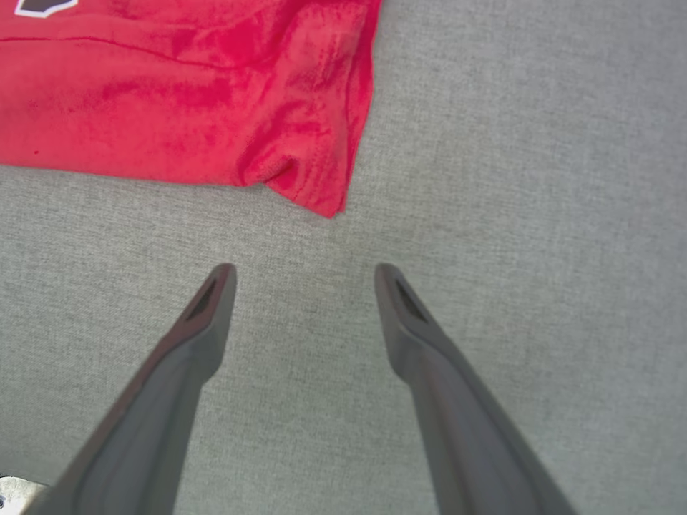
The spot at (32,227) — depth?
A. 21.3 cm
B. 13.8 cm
B. 13.8 cm
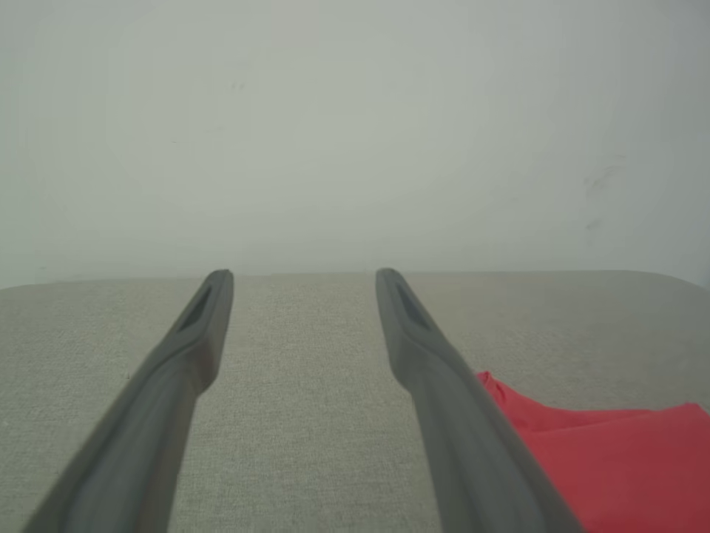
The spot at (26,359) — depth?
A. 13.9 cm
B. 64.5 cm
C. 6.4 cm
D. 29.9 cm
D. 29.9 cm
